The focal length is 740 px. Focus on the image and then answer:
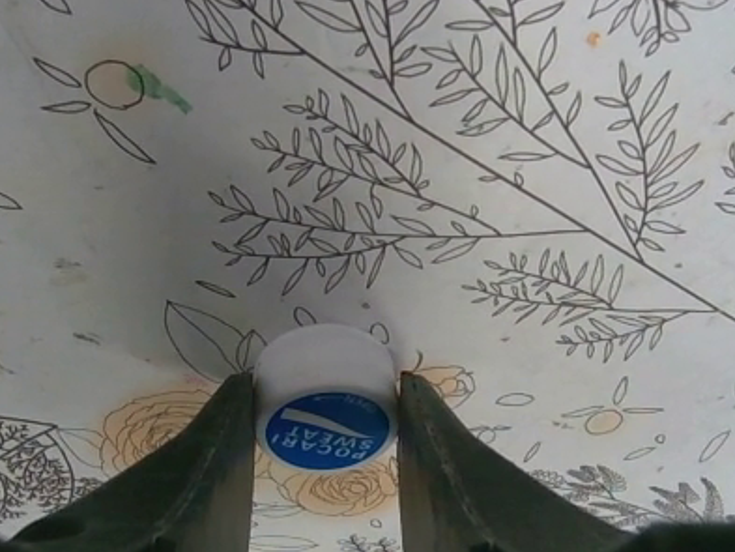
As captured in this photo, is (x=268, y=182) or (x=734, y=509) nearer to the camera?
(x=268, y=182)

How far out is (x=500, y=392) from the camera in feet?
0.54

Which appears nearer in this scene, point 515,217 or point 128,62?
point 128,62

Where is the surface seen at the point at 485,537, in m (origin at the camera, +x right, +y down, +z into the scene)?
(0.011, 0.025, 0.070)

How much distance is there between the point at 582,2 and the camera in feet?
0.36

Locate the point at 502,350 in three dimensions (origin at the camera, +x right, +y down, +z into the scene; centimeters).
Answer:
(2.8, 1.6, 15.6)

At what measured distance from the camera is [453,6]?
107 millimetres

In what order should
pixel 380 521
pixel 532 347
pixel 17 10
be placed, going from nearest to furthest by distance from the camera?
pixel 17 10
pixel 532 347
pixel 380 521

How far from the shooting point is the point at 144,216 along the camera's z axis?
0.406 feet

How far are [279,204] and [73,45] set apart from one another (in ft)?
0.13

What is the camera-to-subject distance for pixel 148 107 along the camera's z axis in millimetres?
111

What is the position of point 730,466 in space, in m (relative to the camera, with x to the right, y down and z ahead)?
(0.096, 0.050, 0.195)

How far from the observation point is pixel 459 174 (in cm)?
12.6

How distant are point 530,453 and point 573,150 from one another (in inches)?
3.38

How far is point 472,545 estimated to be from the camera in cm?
6.5

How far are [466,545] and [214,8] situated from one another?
0.08m

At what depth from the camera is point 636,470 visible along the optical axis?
0.628ft

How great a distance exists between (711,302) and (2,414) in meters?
0.15

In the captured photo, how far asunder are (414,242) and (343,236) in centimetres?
1.3

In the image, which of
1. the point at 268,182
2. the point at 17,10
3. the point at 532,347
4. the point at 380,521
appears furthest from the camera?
the point at 380,521

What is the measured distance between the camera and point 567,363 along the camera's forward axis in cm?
16.1

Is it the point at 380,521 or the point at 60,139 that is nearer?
the point at 60,139

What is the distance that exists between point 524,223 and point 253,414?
0.197ft
